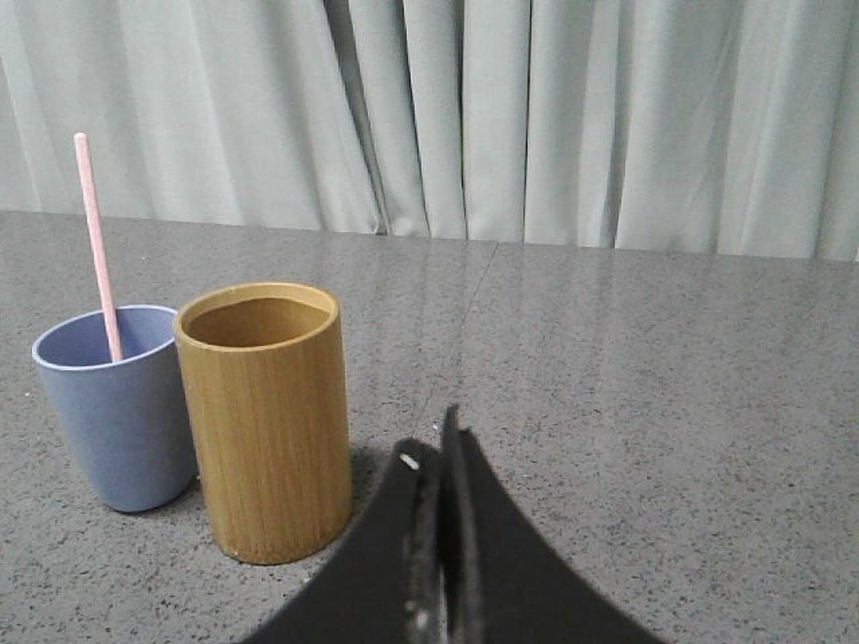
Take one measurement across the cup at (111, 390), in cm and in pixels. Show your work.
Physical span ≈ 12.0 cm
Endpoints: (100, 309), (128, 512)
Apparent span = √((128 − 100)² + (512 − 309)²) = 205 px
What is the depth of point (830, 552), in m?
0.353
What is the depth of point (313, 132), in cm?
83.3
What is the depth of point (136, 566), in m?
0.353
